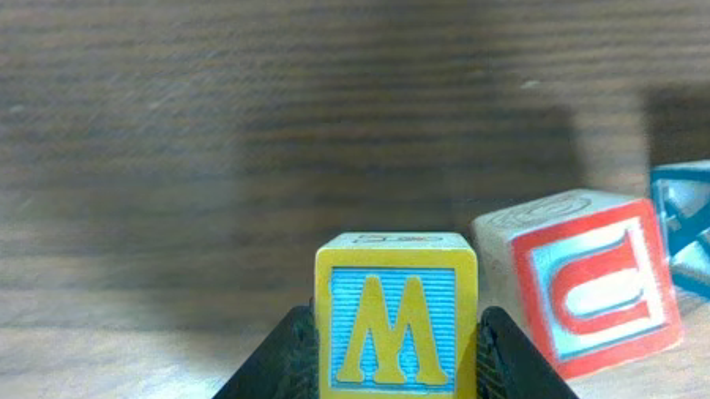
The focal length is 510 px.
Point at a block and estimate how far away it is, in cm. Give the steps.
Pixel: (396, 279)
Endpoints: (316, 322), (475, 322)
Apparent size = 475 - 316 = 159 px
Actual size ≈ 2.7 cm
Depth = focal length · actual size / apparent size = 510 · 2.7 / 159 = 8.7 cm
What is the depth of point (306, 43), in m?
0.12
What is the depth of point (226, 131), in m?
0.12
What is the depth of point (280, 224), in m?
0.12
